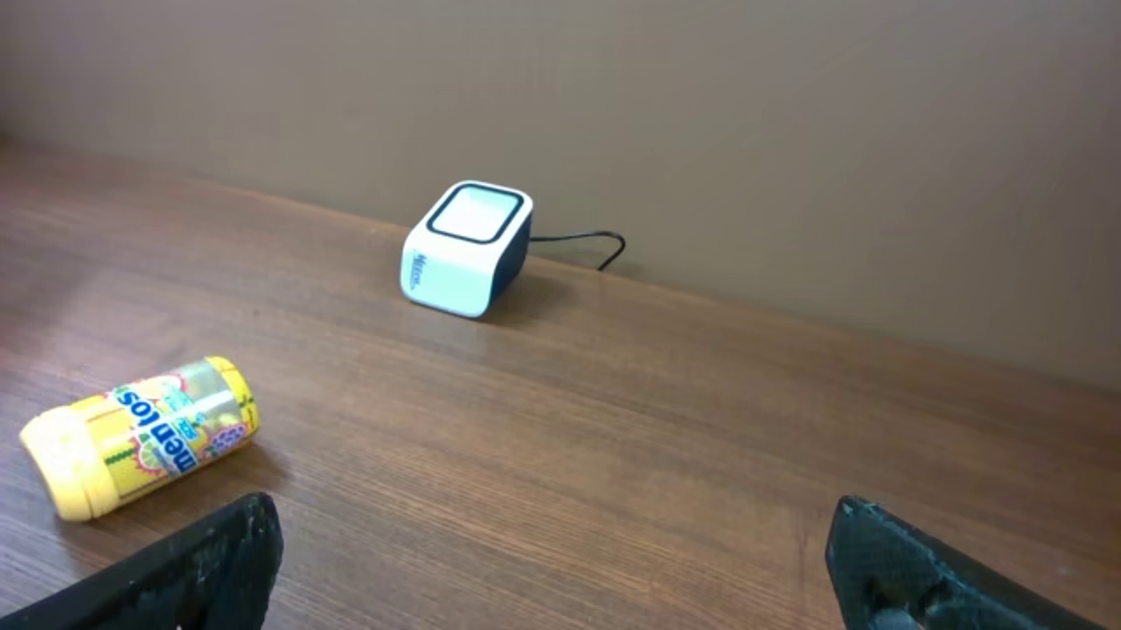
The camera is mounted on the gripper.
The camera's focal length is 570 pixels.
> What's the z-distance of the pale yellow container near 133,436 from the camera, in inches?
10.9 inches.
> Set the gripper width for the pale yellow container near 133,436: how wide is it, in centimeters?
5.5 centimeters.
